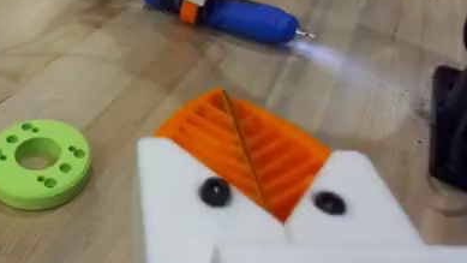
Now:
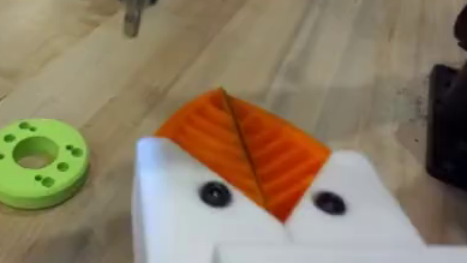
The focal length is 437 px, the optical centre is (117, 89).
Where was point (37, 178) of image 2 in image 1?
[40, 179]
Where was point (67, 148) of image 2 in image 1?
[70, 149]
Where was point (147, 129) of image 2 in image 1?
[147, 129]
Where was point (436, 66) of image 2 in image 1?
[439, 67]
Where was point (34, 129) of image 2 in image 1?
[36, 129]
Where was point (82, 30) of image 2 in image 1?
[84, 32]
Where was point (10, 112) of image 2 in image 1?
[13, 113]
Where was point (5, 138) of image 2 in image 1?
[8, 139]
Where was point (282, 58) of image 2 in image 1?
[285, 59]
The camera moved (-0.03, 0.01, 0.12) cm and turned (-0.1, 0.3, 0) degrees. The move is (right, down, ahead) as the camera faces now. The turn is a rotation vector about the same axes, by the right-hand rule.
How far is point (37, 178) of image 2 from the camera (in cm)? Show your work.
Same point in image 1: (40, 179)
Lens distortion: small
Without the rotation = (40, 179) rotated by (0.1, -0.3, 0) degrees = (38, 178)
Parallax in x = 38 - 37 = 1 px, too small to triangulate
Depth: about 34.7 cm
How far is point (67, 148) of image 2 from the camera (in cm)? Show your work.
Same point in image 1: (70, 149)
Lens distortion: small
Without the rotation = (70, 149) rotated by (0.1, -0.3, 0) degrees = (68, 148)
Parallax in x = 68 - 67 = 1 px, too small to triangulate
Depth: about 37.6 cm
